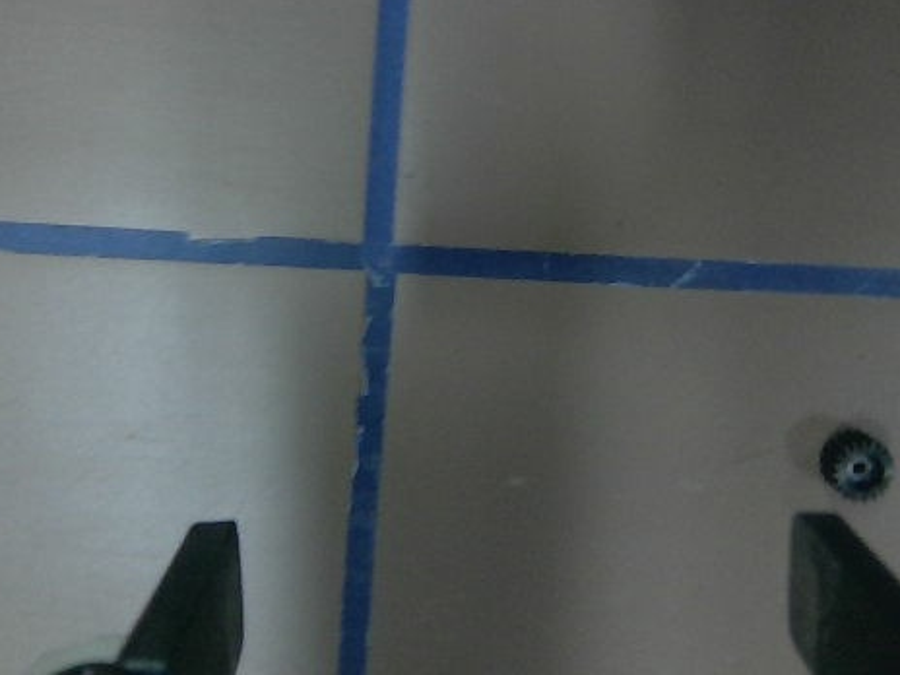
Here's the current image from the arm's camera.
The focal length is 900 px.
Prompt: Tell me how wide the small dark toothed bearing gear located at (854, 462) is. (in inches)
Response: 1.1 in

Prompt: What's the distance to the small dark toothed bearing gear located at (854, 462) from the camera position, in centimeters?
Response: 31.0 cm

